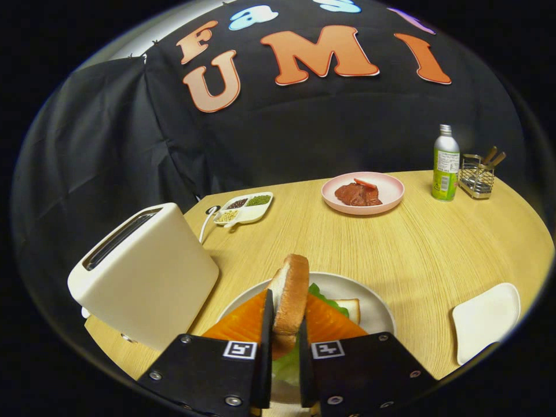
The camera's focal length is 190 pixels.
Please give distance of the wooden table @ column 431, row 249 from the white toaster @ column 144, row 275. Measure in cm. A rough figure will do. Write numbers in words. Forty-one centimetres.
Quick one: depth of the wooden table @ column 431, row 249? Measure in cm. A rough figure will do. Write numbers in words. Twenty-three centimetres.
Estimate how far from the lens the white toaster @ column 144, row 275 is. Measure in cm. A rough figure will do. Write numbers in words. Sixteen centimetres.
